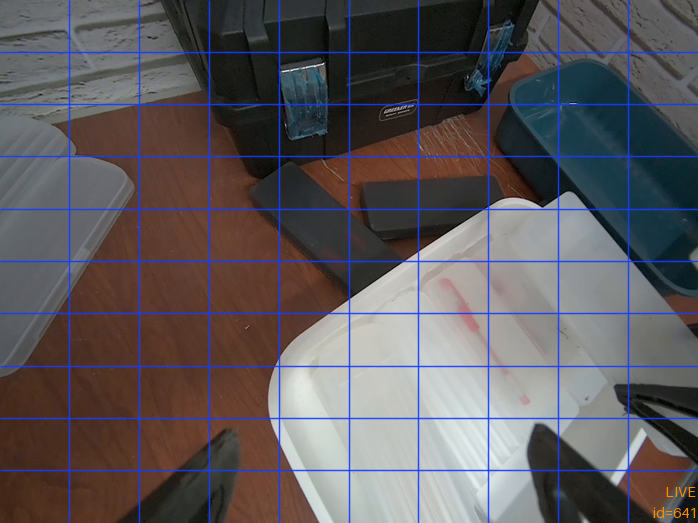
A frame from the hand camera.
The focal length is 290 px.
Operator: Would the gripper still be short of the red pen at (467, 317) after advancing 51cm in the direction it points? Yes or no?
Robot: No
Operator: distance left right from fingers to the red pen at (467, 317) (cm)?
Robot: 9.5cm right to line up with the red pen at (467, 317).
